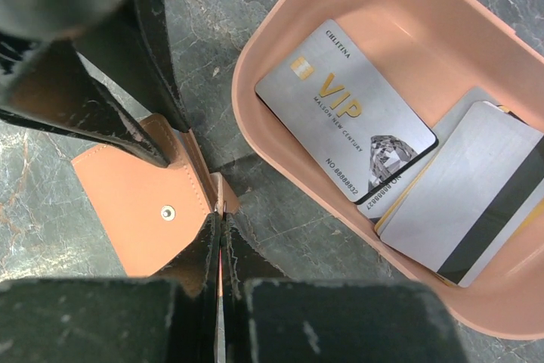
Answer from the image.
1. Along its longest axis, how long is the grey-white printed card seen at (326, 94)?
[A] 87 millimetres [B] 24 millimetres [C] 57 millimetres [D] 37 millimetres
A
2. What gripper opening do I need for the grey-white printed card seen at (326, 94)?
[A] 30 millimetres [B] 54 millimetres
B
3. dist the grey-white printed card seen at (326, 94) to the pink tray seen at (440, 47)?
[A] 41 millimetres [B] 59 millimetres
B
4. What is the depth value of the grey-white printed card seen at (326, 94)?
[A] 333 millimetres [B] 630 millimetres [C] 176 millimetres
C
